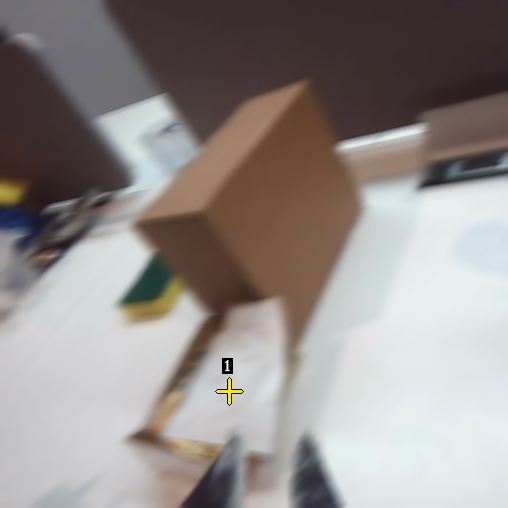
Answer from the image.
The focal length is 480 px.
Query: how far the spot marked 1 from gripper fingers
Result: 0.310 m
